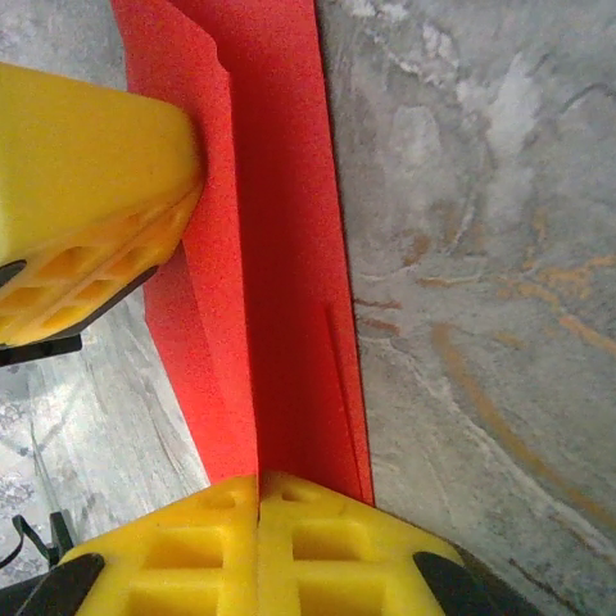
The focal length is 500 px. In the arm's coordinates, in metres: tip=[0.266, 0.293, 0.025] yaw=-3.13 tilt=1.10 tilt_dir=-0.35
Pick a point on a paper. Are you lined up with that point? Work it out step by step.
Paper: pixel (284, 256)
Where the gripper would land if lowered straight down: (304, 485)
Gap right in the picture ≈ 0.003 m
Gap up in the picture ≈ 0.045 m
Picture right, in the arm's axes = (cos(yaw), sin(yaw)) = (cos(-3.13), sin(-3.13)) = (-1.000, -0.012)
Picture up, in the arm's axes = (-sin(yaw), cos(yaw)) = (0.012, -1.000)
Move = gap right * picture right + gap up * picture up = 0.003 * (-1.000, -0.012) + 0.045 * (0.012, -1.000) = (-0.002, -0.045) m
New position = tip + move = (0.266, 0.293) + (-0.002, -0.045) = (0.264, 0.248) m
Distance to move = sqrt((-0.002)^2 + (-0.045)^2) = 0.045 m
Lined up (within 0.02 m)? 0.045 >= 0.02, so no
